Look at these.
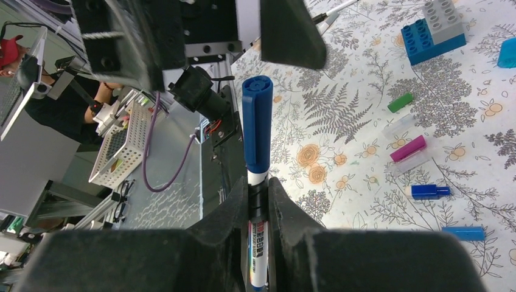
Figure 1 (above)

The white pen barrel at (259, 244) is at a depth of 0.138 metres.
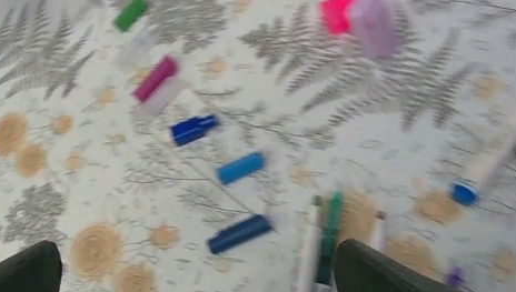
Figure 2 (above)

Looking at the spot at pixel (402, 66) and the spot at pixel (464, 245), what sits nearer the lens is the spot at pixel (464, 245).
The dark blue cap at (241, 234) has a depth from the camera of 0.301 metres.
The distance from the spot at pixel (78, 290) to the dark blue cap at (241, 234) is 0.126 metres.
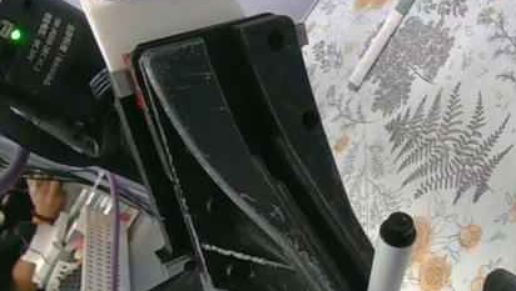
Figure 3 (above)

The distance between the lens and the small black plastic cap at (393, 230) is 0.134 metres.
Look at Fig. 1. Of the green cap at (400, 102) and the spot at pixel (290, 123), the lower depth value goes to the green cap at (400, 102).
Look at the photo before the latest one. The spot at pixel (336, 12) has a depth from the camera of 0.347 metres.
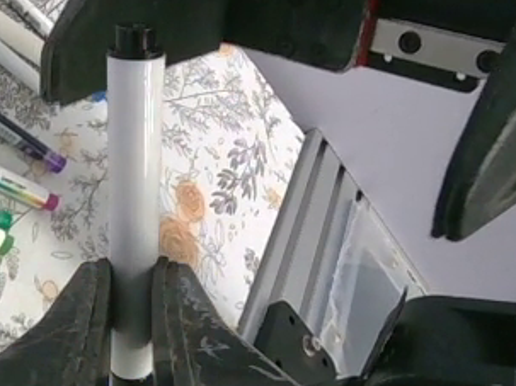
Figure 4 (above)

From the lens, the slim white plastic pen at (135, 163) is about 0.129 metres away.
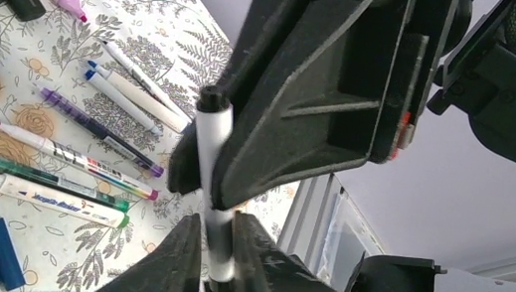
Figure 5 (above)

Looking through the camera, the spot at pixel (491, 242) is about 0.645 metres away.
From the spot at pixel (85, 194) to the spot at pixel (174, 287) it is 0.235 metres.
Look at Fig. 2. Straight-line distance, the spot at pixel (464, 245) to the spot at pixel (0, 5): 0.456 metres.
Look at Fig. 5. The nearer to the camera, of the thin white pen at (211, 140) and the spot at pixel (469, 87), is the thin white pen at (211, 140).
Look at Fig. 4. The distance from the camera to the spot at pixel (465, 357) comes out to 0.340 metres.
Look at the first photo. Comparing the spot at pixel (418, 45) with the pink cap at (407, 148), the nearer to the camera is the pink cap at (407, 148).
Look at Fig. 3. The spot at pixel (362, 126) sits 0.540 metres from the camera.
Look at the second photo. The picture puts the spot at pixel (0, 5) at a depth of 0.462 metres.
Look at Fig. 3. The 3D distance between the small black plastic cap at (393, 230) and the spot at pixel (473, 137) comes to 0.295 metres.
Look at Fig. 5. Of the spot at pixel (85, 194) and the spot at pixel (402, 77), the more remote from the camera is the spot at pixel (85, 194).
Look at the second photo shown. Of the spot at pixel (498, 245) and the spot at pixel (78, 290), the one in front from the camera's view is the spot at pixel (498, 245).
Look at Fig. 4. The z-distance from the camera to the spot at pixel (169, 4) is 0.173 metres.
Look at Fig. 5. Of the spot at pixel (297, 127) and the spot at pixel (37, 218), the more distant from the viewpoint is the spot at pixel (37, 218).
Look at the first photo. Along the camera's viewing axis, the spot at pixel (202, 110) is 0.606 metres out.
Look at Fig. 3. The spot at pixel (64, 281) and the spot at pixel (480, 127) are 0.881 metres apart.
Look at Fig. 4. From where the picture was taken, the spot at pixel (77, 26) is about 0.146 metres away.
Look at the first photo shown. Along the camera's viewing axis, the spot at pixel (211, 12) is 0.196 metres out.
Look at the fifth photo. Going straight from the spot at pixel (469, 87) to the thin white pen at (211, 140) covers 0.156 metres.
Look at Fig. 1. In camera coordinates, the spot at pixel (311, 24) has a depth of 0.151 metres.
